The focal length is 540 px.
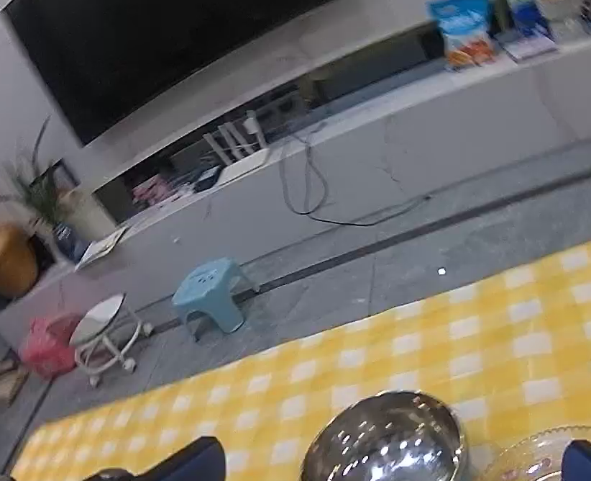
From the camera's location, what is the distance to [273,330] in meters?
1.566

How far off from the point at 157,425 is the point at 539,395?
0.493 meters

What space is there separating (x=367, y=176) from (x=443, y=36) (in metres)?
0.553

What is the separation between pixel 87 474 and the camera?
0.675m

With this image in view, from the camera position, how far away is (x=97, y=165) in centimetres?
224.5

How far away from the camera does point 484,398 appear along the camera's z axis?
43.6 centimetres

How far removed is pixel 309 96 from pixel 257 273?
673mm

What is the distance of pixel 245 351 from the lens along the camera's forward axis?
155.3 centimetres

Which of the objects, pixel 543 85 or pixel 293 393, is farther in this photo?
pixel 543 85

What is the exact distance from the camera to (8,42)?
200.1cm

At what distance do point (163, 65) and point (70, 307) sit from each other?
1178 mm

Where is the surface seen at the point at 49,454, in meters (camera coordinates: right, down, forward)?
(-0.425, 0.333, 0.784)

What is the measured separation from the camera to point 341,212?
6.099 ft

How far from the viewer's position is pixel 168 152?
218.4cm

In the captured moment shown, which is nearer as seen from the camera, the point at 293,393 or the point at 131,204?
the point at 293,393

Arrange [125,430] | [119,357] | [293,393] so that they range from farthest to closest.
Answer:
[119,357] → [125,430] → [293,393]

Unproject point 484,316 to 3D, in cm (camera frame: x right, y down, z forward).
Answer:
(19.4, 7.7, 52.8)
